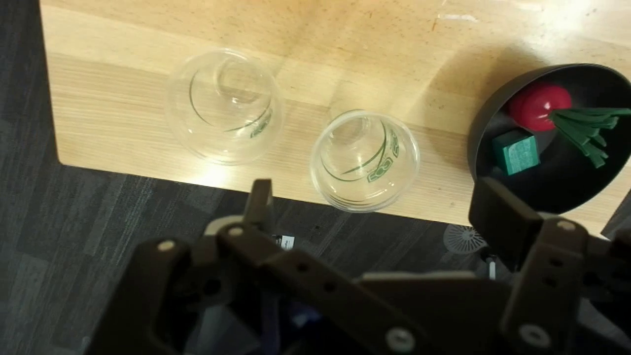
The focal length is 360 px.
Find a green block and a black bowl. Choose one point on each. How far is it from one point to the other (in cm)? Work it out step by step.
Green block: at (515, 143), depth ≈ 39.6 cm
Black bowl: at (557, 185), depth ≈ 42.4 cm
Difference in the image plane ≈ 7.9 cm
Depth difference = 42.4 − 39.6 = 2.8 cm
Distance = √(difference in the image plane² + depth difference²) = √(7.9² + 2.8²) = 8.4 cm
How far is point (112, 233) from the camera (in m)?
1.32
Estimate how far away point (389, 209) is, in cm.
45.6
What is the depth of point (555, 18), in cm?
37.0
